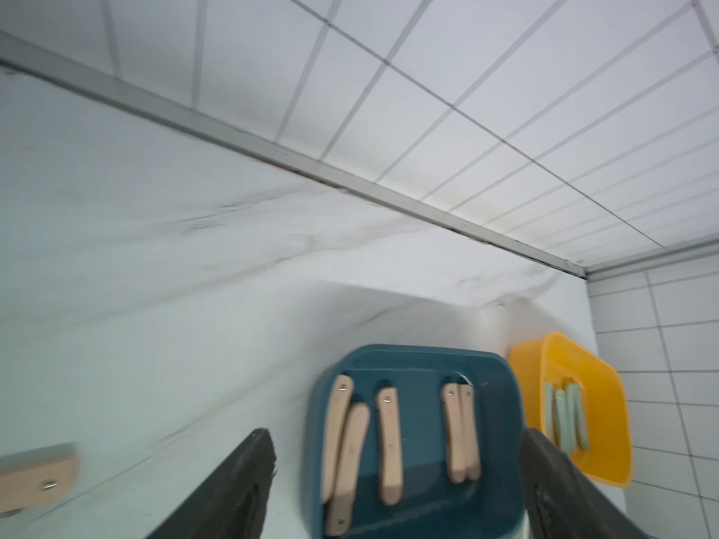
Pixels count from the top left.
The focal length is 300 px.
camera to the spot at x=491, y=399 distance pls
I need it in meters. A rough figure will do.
Looks like 0.34m.
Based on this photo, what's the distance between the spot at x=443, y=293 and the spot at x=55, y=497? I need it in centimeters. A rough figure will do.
39cm or so.
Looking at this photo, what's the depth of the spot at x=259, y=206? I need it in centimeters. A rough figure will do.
Close to 32cm.
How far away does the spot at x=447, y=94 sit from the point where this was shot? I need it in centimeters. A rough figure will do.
Estimated at 29cm.
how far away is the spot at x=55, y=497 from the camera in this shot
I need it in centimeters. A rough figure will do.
Estimated at 20cm.
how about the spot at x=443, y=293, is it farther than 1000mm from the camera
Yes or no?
No.
